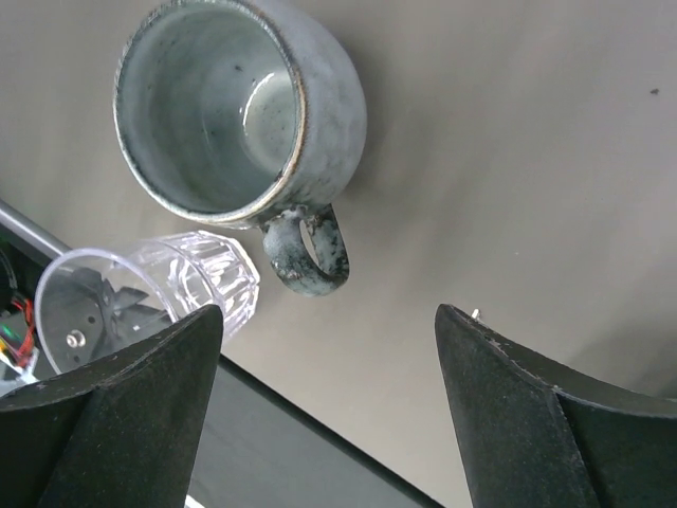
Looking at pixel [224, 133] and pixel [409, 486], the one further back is pixel [409, 486].
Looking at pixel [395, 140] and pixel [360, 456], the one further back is pixel [360, 456].
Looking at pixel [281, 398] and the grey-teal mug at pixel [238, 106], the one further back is pixel [281, 398].
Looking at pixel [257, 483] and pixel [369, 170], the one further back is pixel [257, 483].
